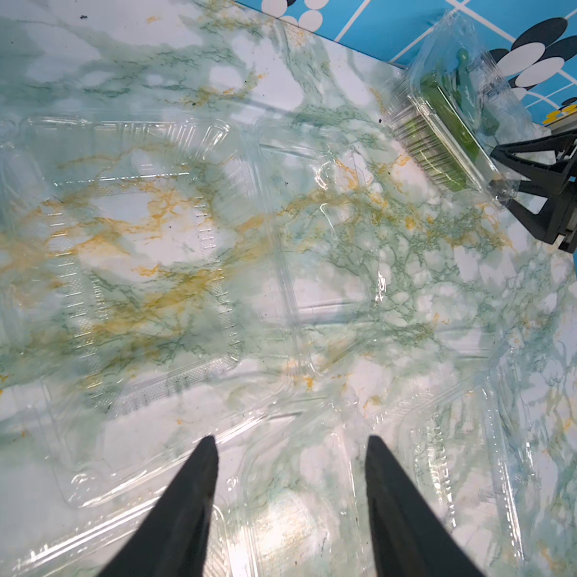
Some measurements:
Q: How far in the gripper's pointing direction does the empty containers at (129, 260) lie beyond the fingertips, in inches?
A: 5.2 inches
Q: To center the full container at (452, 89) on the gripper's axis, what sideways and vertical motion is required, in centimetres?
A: 18.8 centimetres right, 9.6 centimetres up
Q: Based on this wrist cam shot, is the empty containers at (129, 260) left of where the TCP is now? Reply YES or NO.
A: YES
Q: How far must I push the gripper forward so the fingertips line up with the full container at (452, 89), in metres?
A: 0.341 metres
